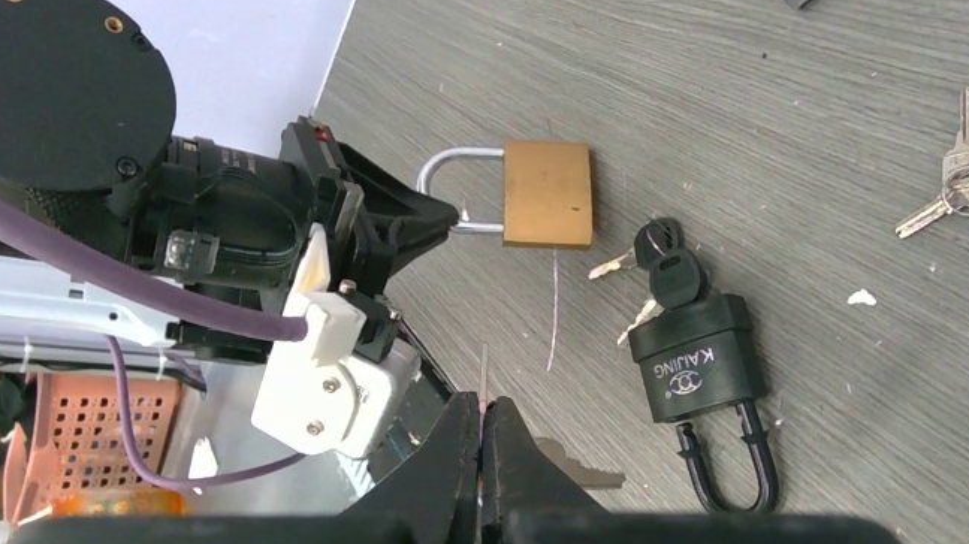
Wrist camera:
distance between the black lock at pixel <693, 347> and the padlock at pixel <546, 163> = 14.2 centimetres.
the black lock at pixel <693, 347> - width = 5.2 centimetres.
the black lock at pixel <693, 347> observed depth = 29.1 centimetres.
